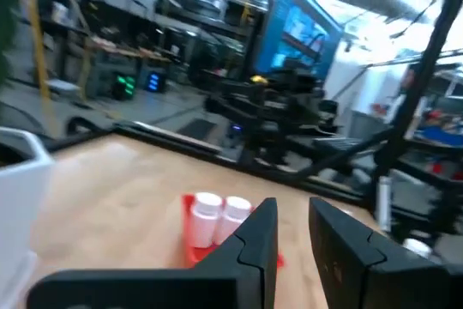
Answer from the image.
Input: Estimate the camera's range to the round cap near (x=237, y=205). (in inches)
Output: 15.5
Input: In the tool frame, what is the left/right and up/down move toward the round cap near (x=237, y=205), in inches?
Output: left by 2.0; down by 5.7
